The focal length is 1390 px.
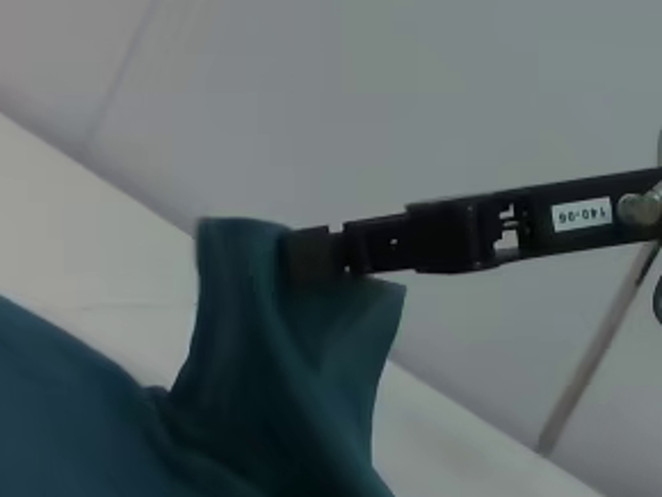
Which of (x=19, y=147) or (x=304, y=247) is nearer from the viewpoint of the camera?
(x=304, y=247)

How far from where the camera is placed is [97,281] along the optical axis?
74.1 centimetres

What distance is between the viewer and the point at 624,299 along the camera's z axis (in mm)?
820

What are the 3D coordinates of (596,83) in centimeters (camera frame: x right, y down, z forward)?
(16.0, -9.9, 82.7)

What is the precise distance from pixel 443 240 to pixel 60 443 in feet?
0.521

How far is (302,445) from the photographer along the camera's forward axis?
1.750 ft

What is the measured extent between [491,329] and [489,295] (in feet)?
0.069

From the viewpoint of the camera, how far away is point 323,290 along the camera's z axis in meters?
0.545

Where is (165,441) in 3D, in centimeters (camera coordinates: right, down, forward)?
(-6.5, 7.6, 55.4)

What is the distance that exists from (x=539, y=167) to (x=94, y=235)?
270 millimetres

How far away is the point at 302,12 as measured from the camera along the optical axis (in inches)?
35.78

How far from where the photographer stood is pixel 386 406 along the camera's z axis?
777 mm

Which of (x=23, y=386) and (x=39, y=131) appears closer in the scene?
(x=23, y=386)

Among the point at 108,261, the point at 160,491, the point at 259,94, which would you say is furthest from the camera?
the point at 259,94

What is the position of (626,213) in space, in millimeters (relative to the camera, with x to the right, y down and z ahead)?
(110, -13, 514)

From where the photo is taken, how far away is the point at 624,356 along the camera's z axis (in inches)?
32.29

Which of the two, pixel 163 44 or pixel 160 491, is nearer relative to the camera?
pixel 160 491

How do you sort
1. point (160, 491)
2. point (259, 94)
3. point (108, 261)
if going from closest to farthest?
point (160, 491)
point (108, 261)
point (259, 94)

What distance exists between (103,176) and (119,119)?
41mm

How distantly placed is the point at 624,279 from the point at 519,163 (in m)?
0.096

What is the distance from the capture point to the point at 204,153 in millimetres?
940

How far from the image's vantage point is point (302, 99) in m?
0.909

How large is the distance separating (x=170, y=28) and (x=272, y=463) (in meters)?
0.479
